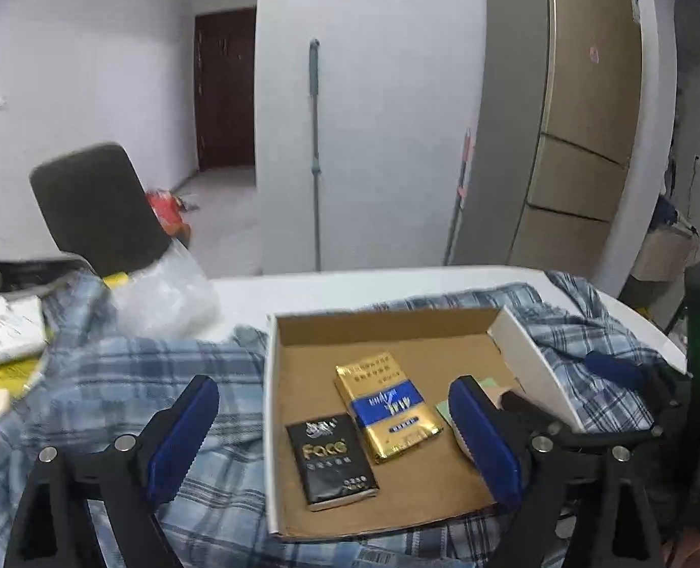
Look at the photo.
If I'm looking through this camera, how far away is the dark chair at (96, 203)? approximately 59.3 centimeters
Could you check if the blue plaid cloth at (96, 381) is closer to the camera than 32 centimeters? Return a boolean. true
depth of the mop at (315, 150) approximately 119.2 centimeters
How far off is the spot at pixel (330, 92) from whoever took this picture? approximately 107.7 centimeters
Camera-wise, the spot at pixel (362, 295) or the black tissue pack at (332, 461), which is closer? the black tissue pack at (332, 461)
The spot at pixel (150, 368) vs the spot at pixel (556, 451), which is nearer the lens? the spot at pixel (556, 451)
